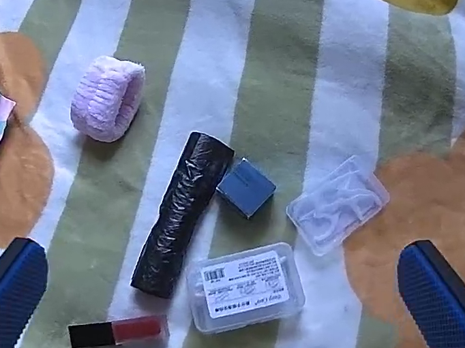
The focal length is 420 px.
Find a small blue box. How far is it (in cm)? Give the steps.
Position in the image: (246, 188)
Edge pixels: (227, 172), (263, 204)
Size in pixels = sqrt((263 - 227)^2 + (204 - 172)^2) = 48 px
Real size ≈ 4.1 cm
Depth = focal length * real size / size in pixels = 420 * 4.1 / 48 = 35.9 cm
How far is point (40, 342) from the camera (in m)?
0.311
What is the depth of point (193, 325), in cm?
31.9
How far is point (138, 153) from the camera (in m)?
0.390
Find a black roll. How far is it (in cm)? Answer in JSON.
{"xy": [181, 216], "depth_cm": 34.2}
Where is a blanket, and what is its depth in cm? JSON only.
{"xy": [287, 0], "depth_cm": 41.0}
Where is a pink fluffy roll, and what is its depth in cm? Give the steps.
Position in the image: (108, 98)
Edge pixels: (93, 140), (119, 60)
Size in pixels = sqrt((119 - 93)^2 + (140 - 60)^2) = 84 px
Real size ≈ 7.8 cm
Depth = focal length * real size / size in pixels = 420 * 7.8 / 84 = 39.0 cm
